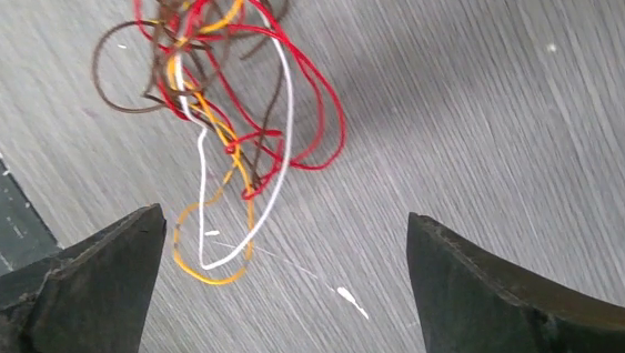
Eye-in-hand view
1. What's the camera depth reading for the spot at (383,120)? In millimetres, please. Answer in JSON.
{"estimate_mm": 238}
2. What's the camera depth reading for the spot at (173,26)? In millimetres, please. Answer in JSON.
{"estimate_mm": 233}
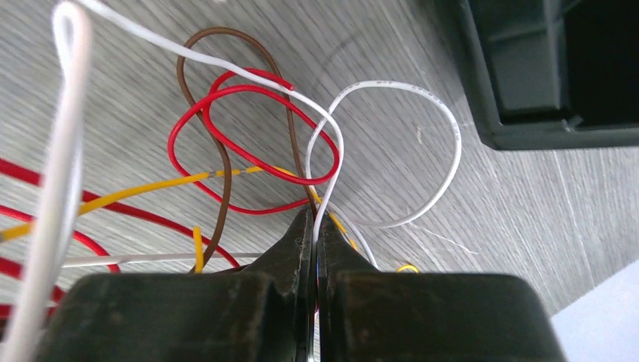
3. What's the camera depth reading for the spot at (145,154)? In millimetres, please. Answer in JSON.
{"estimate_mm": 116}
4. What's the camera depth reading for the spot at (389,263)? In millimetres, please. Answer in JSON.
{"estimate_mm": 191}
